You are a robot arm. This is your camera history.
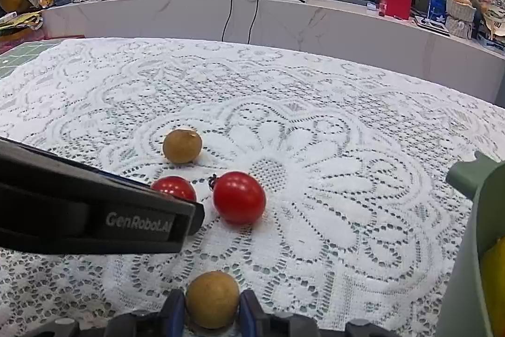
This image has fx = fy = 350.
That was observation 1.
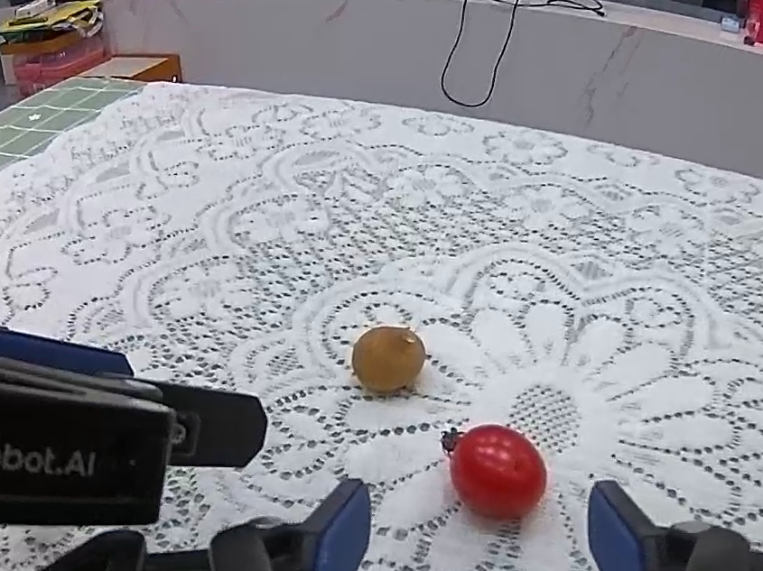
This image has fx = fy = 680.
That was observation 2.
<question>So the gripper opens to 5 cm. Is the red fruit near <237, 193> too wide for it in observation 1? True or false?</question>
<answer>false</answer>
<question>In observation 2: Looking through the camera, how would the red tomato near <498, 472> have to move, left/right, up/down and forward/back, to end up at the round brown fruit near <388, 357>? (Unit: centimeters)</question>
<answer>4.0 cm to the left, 3.4 cm up, 4.7 cm forward</answer>
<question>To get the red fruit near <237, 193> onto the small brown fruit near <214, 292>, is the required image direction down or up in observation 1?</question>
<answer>down</answer>
